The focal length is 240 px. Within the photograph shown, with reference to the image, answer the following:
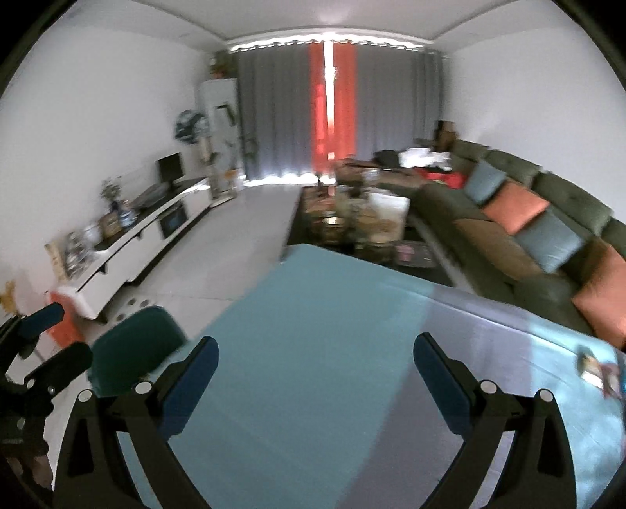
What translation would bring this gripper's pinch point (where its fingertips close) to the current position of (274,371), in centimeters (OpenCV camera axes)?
(-4.2, 6.3, 9.5)

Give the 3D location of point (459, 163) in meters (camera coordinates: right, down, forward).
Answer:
(1.583, -1.191, 2.112)

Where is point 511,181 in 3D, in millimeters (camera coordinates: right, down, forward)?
(1527, -708, 1316)

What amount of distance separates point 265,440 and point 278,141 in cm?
374.3

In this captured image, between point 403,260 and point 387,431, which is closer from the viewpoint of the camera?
point 387,431

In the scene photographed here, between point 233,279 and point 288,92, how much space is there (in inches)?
113.93

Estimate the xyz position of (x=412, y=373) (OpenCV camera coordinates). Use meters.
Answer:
(0.099, 0.103, 0.216)

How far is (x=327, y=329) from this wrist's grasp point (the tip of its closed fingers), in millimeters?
143

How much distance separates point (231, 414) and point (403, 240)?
104.9cm

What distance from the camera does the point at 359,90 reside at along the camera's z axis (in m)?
2.68

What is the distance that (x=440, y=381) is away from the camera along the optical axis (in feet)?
0.25

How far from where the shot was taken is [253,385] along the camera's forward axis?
21.0cm

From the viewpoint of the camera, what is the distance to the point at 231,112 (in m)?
2.60

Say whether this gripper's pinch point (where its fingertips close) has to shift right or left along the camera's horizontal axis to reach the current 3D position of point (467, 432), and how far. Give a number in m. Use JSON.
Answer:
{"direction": "right", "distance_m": 0.048}

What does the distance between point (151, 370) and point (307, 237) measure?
912 millimetres

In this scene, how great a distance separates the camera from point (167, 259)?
182.9cm

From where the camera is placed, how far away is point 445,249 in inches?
63.46

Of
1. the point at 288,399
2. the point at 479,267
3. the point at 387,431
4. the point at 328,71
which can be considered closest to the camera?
the point at 387,431

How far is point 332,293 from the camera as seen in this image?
1.033 ft

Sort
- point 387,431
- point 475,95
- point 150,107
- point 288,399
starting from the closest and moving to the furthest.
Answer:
1. point 387,431
2. point 288,399
3. point 150,107
4. point 475,95

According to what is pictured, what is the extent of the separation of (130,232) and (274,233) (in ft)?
4.15

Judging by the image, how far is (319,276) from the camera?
1.130ft

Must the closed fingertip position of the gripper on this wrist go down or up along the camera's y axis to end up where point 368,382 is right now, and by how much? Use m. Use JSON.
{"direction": "down", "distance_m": 0.071}

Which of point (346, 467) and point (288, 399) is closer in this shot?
point (346, 467)

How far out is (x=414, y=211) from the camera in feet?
6.94

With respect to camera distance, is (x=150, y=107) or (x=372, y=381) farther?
(x=150, y=107)

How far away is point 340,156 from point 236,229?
6.734 feet
